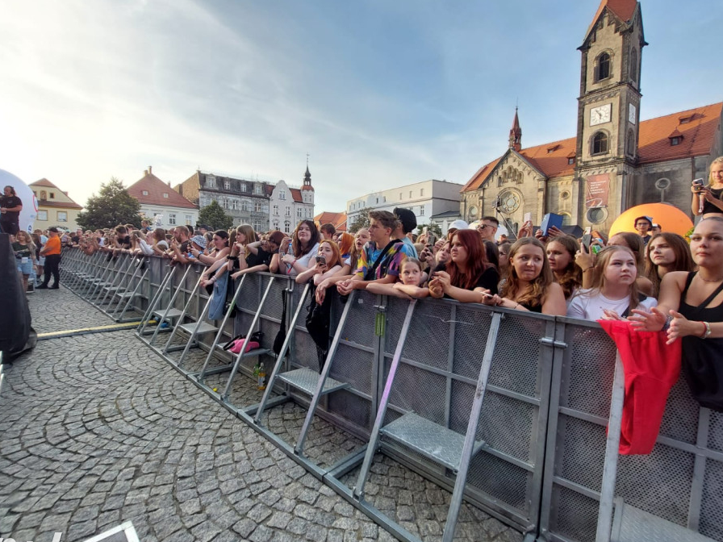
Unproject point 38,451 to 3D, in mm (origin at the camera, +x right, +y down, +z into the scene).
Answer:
(-3197, 1785, 3188)

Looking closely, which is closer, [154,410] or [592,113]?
[154,410]

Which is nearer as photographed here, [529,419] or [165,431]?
[529,419]

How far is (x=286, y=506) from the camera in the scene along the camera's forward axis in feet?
8.76

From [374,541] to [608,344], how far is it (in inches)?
82.2

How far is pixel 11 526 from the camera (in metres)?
2.36

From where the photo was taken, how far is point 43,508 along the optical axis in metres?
2.53

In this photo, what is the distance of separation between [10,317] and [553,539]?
24.8ft

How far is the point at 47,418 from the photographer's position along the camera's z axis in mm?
3742

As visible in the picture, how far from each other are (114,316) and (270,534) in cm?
841

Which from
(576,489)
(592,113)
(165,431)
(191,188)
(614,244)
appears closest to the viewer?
(576,489)

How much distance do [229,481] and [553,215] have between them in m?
6.62

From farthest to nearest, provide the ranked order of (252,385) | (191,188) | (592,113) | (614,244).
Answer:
(191,188) > (592,113) > (252,385) > (614,244)

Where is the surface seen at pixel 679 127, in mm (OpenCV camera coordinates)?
(34164, -15368, 38224)

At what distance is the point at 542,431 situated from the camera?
2355mm

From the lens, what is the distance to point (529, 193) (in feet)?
138

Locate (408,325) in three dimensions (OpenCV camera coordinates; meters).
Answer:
(0.41, 0.49, 3.03)

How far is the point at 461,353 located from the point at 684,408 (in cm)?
133

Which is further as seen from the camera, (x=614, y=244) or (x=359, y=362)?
(x=359, y=362)

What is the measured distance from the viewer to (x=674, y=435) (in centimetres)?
199

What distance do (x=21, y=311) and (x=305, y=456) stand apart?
18.2 feet

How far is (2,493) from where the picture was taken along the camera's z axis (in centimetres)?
264

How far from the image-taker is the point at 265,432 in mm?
3613
